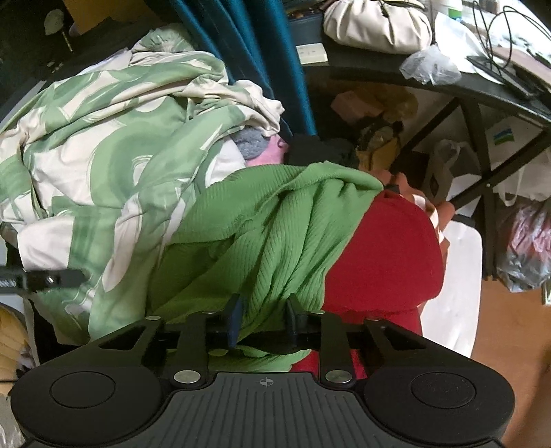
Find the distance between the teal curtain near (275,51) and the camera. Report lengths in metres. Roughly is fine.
Around 0.32m.
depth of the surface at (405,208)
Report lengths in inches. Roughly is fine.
Around 8in.
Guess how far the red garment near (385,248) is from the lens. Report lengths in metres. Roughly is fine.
Around 0.19m.
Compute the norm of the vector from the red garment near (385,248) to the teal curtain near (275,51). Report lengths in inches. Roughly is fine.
Around 13in.
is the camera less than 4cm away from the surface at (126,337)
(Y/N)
N.
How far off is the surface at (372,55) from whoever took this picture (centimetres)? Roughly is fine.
Around 33cm.
